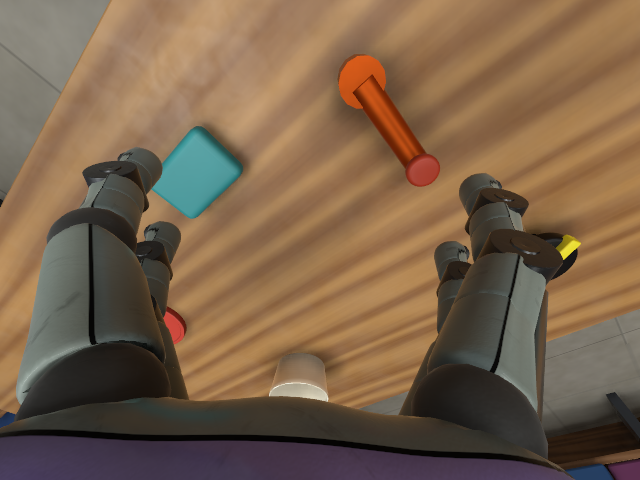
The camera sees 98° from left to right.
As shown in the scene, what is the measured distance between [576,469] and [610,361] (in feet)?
2.535

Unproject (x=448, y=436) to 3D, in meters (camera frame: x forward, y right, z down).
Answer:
(0.035, 0.016, 0.025)

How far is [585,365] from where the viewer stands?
1.848 m

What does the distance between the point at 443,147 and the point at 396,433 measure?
0.961 feet

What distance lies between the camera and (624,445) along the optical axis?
2.099 m

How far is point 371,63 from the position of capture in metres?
0.206

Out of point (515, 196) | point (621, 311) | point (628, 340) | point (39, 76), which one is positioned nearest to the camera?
point (515, 196)

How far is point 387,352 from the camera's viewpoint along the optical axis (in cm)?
48.1

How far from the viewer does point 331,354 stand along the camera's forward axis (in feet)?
1.601

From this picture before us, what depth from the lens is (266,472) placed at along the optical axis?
2.7cm

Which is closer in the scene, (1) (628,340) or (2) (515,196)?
(2) (515,196)

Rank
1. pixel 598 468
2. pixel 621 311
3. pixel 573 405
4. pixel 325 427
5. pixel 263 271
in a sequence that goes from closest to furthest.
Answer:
pixel 325 427 → pixel 263 271 → pixel 621 311 → pixel 598 468 → pixel 573 405

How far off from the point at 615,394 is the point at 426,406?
3090 millimetres

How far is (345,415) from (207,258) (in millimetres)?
366

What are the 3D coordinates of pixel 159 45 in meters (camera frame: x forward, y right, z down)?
(0.236, -0.135, -0.164)

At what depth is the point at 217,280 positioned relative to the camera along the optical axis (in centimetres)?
39.2

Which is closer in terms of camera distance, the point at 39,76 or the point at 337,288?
the point at 337,288

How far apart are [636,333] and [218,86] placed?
2.498m

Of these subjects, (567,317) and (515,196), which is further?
(567,317)

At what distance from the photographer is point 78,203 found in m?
0.326

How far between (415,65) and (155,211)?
12.28 inches

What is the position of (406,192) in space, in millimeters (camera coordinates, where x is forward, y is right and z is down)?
(308, 95, -52)

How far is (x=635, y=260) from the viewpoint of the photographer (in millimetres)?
354
